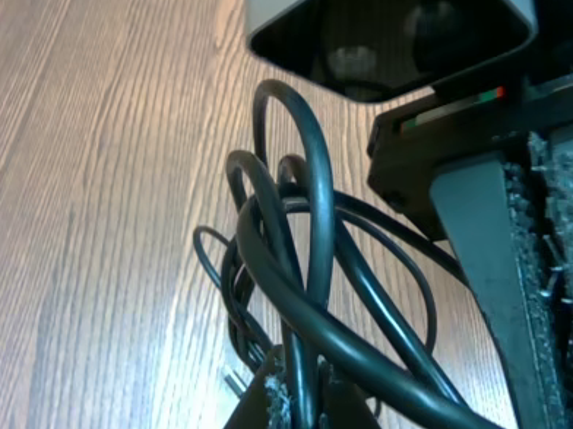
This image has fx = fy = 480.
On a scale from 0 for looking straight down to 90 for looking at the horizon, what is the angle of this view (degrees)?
27
